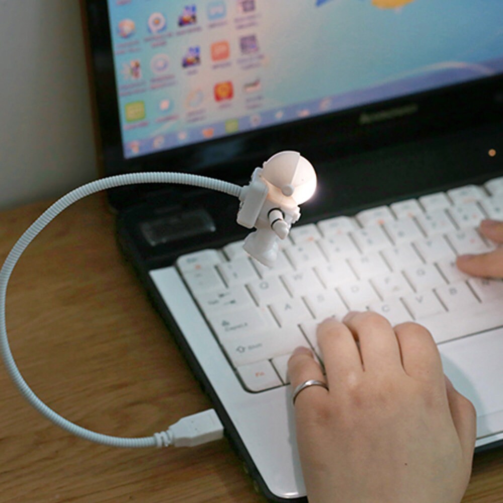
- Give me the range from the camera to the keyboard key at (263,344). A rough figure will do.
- about 720 millimeters
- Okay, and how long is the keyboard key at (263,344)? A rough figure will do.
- about 45 millimeters
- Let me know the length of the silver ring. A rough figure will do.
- about 18 millimeters
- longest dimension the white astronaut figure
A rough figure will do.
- about 52 millimeters
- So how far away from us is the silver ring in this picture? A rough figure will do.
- about 684 millimeters
